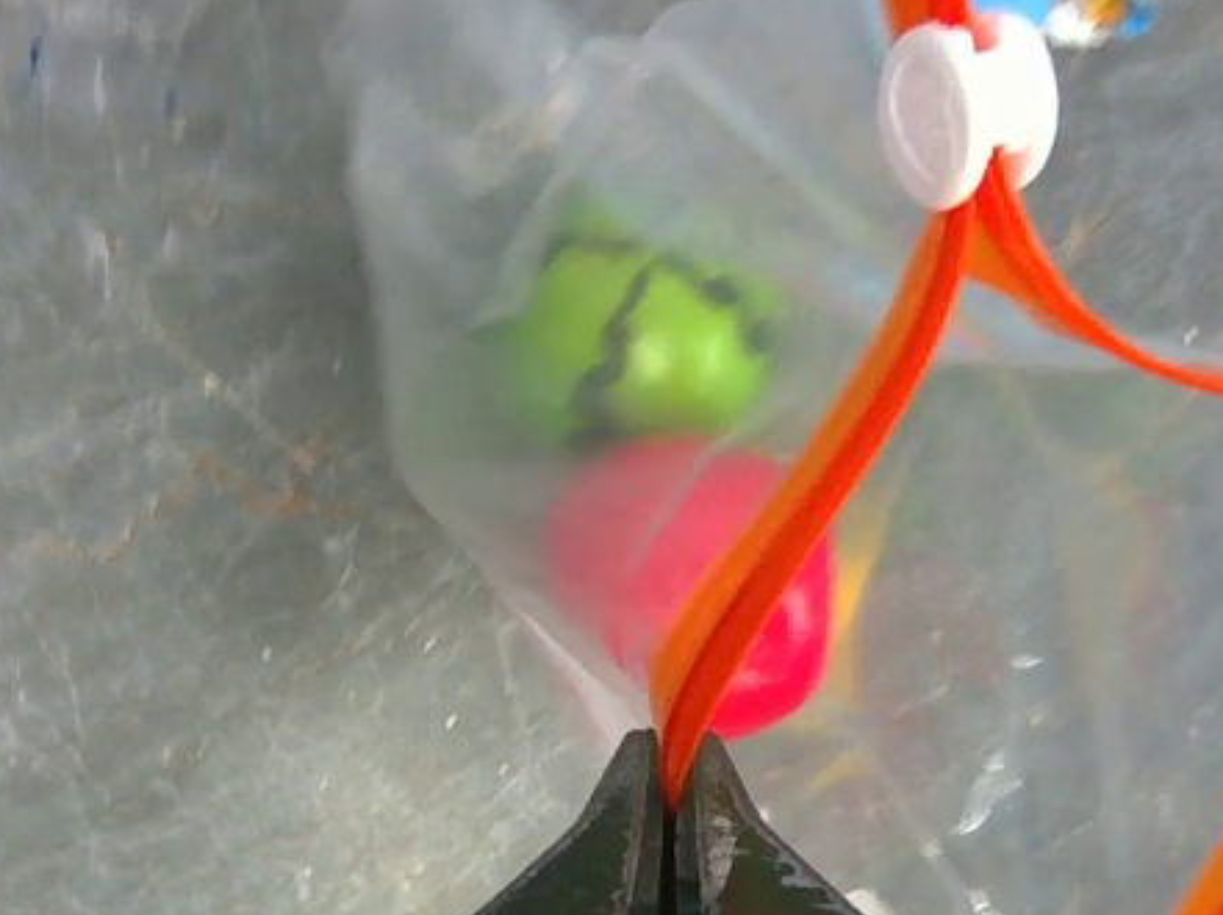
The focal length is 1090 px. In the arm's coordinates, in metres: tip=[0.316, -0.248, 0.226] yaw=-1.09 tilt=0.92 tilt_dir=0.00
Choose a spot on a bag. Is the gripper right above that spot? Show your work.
Bag: at (963, 614)
Where the gripper would land: (319, 620)
Gap right in the picture ≈ 0.271 m
Gap up in the picture ≈ -0.014 m
Picture right, in the arm's axes = (cos(yaw), sin(yaw)) = (cos(-1.09), sin(-1.09)) = (0.462, -0.887)
Picture up, in the arm's axes = (-sin(yaw), cos(yaw)) = (0.887, 0.462)
Move = gap right * picture right + gap up * picture up = 0.271 * (0.462, -0.887) + (-0.014) * (0.887, 0.462) = (0.113, -0.247) m
Target = tip + move = (0.316, -0.248) + (0.113, -0.247) = (0.429, -0.495) m
Distance to move = sqrt(0.113^2 + (-0.247)^2) = 0.272 m
Lined up (within 0.02 m)? 0.272 >= 0.02, so no
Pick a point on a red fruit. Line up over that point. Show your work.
Red fruit: at (619, 555)
Where the gripper would land: (319, 620)
Gap right in the picture ≈ 0.092 m
Gap up in the picture ≈ 0.017 m
Picture right, in the arm's axes = (cos(yaw), sin(yaw)) = (cos(-1.09), sin(-1.09)) = (0.462, -0.887)
Picture up, in the arm's axes = (-sin(yaw), cos(yaw)) = (0.887, 0.462)
Move = gap right * picture right + gap up * picture up = 0.092 * (0.462, -0.887) + 0.017 * (0.887, 0.462) = (0.058, -0.074) m
Target = tip + move = (0.316, -0.248) + (0.058, -0.074) = (0.374, -0.322) m
Distance to move = sqrt(0.058^2 + (-0.074)^2) = 0.094 m
Already lined up (within 0.02 m)? 0.094 >= 0.02, so no
